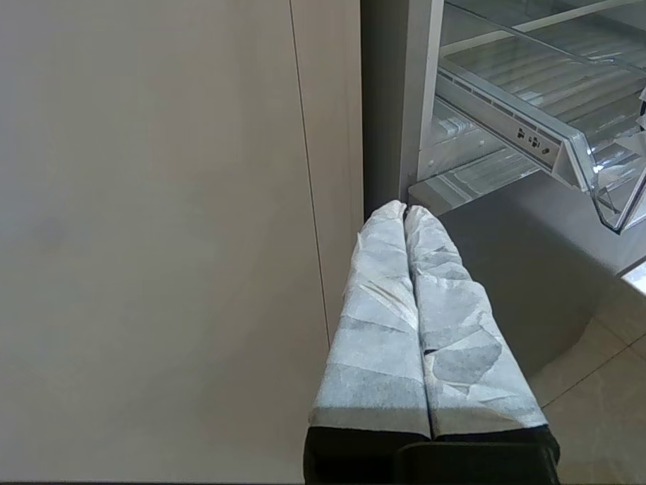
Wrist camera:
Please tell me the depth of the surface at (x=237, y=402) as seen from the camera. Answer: 0.702 meters.
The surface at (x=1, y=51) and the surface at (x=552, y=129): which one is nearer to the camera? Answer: The surface at (x=1, y=51) is closest.
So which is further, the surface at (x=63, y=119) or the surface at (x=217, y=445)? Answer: That would be the surface at (x=217, y=445).
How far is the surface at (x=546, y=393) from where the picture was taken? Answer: About 1.145 meters from the camera.
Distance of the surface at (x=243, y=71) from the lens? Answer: I'd say 0.388 meters.
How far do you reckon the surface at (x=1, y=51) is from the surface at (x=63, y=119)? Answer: Straight line: 0.053 meters.
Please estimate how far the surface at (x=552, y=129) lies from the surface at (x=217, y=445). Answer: Estimated: 0.663 meters.
